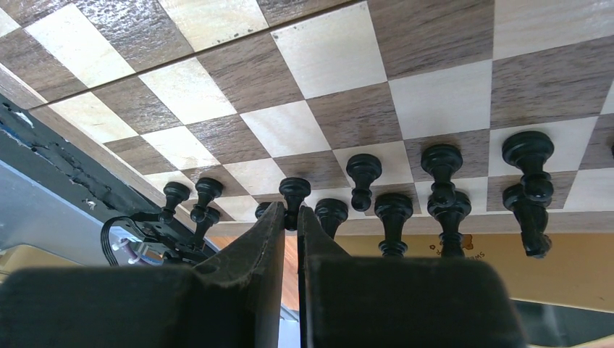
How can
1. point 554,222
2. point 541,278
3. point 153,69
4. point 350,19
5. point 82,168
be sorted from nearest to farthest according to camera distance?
point 350,19
point 153,69
point 554,222
point 541,278
point 82,168

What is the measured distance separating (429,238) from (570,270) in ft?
0.243

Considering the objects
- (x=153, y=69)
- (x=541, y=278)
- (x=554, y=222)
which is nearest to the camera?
(x=153, y=69)

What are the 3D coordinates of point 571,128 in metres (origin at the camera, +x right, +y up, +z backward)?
(0.091, 0.015, -0.105)

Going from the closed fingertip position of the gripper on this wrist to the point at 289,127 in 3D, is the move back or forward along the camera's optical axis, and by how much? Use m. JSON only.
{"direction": "back", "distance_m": 0.019}

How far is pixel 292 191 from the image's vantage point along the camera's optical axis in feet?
0.510

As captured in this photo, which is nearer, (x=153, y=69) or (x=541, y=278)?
(x=153, y=69)

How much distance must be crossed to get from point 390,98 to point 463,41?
28 millimetres

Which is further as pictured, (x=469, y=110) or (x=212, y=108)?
(x=212, y=108)

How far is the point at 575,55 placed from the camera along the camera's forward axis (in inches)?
3.37

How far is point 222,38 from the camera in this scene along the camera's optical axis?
102mm

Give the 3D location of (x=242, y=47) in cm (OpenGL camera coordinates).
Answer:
(-2.0, 4.2, -10.3)

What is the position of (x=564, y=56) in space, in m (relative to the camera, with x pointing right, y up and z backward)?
(0.073, 0.032, -0.086)

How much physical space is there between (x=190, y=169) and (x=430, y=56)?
0.133 meters

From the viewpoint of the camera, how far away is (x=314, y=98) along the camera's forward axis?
0.115m

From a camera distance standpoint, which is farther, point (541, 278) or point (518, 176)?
point (541, 278)

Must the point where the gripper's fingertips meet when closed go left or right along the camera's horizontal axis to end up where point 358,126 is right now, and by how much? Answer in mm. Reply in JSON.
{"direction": "right", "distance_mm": 27}

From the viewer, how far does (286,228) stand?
0.146 m

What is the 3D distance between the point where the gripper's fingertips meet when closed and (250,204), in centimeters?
5.3

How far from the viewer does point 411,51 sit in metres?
0.094

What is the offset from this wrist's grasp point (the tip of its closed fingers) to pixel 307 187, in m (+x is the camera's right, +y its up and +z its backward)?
(0.008, 0.010, -0.009)

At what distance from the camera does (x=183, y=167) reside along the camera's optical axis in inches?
6.79

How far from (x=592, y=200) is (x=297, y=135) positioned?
13.0 cm

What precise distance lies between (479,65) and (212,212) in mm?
172

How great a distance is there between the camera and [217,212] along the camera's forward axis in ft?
0.690

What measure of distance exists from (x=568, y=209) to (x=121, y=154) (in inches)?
8.98

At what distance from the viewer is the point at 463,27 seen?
3.36 inches
